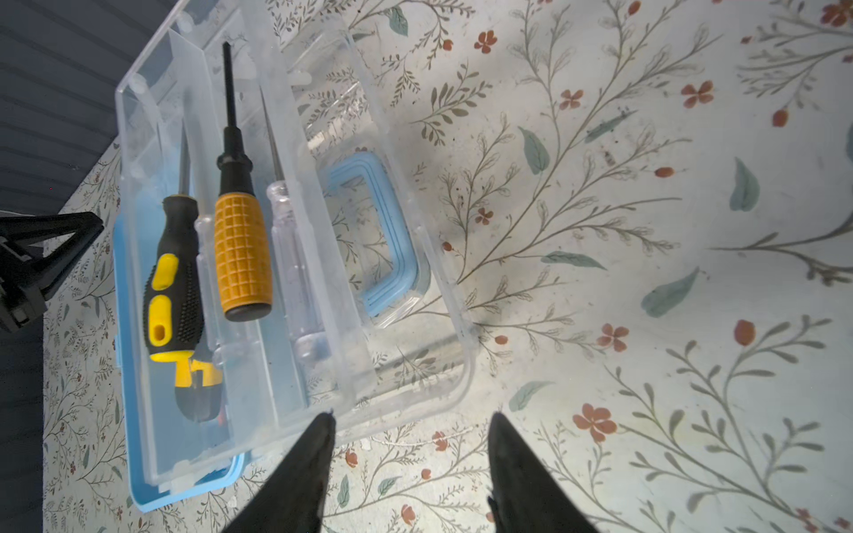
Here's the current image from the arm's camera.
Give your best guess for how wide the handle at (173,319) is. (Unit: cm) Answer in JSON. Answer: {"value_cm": 2.7}
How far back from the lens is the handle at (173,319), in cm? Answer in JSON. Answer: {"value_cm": 16.0}
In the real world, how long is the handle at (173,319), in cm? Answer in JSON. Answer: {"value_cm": 9.0}
